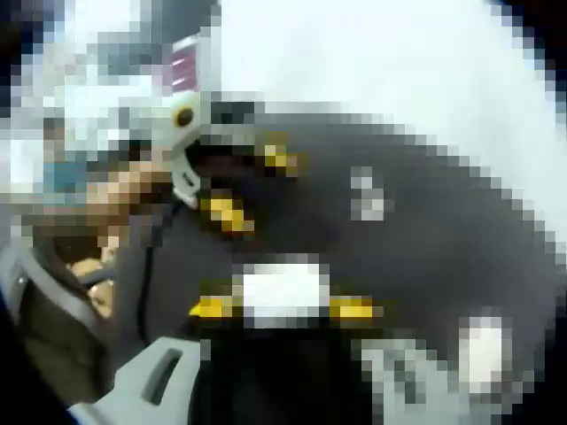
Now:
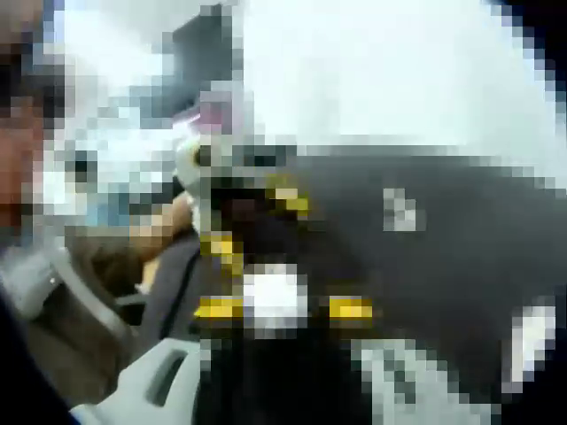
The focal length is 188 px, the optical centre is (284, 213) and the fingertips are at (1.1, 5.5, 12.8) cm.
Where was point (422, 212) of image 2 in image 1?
[390, 200]
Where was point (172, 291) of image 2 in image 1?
[141, 265]
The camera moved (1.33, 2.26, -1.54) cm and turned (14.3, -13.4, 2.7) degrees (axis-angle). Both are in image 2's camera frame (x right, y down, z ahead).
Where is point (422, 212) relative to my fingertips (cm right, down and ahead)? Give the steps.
In image 1: (390, 200)
Lens distortion: too large to triangulate
Estimated depth ≈ 17.7 cm
Right of the camera ≈ 16.3 cm
Down from the camera ≈ -0.2 cm
Offset = (right, down, depth) - fingertips = (16.3, -0.2, 17.7) - (1.1, 5.5, 12.8) = (15.2, -5.7, 4.9) cm
Is that point where the fingertips would close? no
